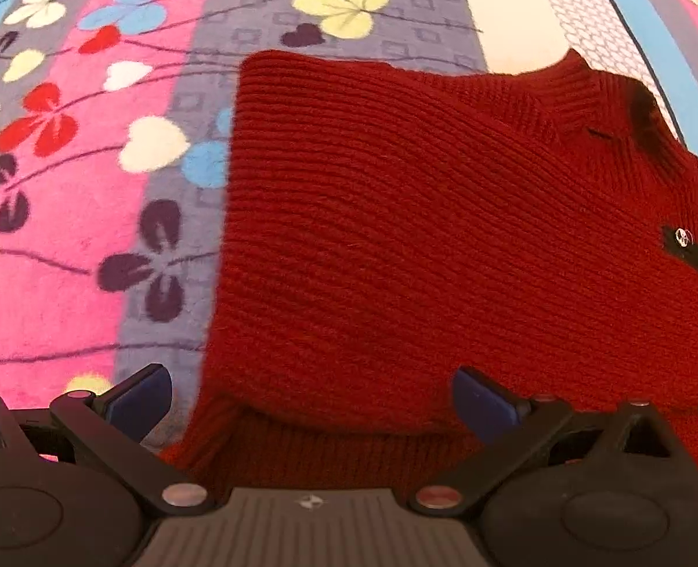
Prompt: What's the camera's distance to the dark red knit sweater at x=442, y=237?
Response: 18.2 cm

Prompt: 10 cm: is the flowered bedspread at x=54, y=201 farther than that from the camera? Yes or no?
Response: yes

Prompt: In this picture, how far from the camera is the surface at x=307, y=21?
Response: 26.3 cm

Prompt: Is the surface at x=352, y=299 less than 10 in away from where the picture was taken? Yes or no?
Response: yes

